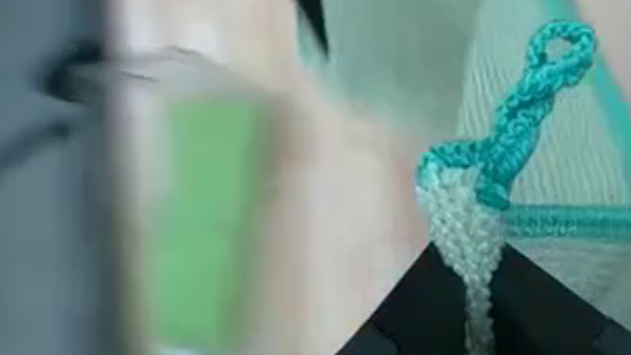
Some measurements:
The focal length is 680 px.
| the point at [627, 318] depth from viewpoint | 38 cm |
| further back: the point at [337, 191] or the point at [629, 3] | the point at [337, 191] |
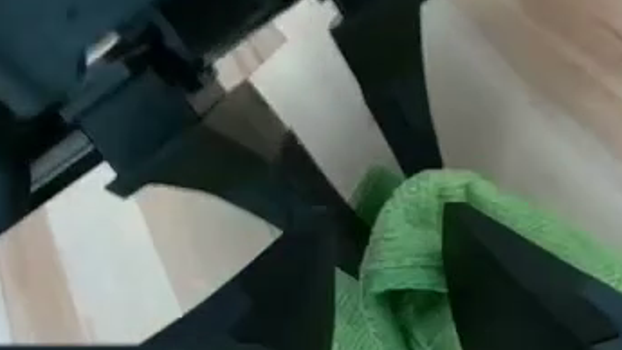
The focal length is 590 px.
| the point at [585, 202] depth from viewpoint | 15 cm |
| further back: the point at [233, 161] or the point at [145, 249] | the point at [145, 249] |
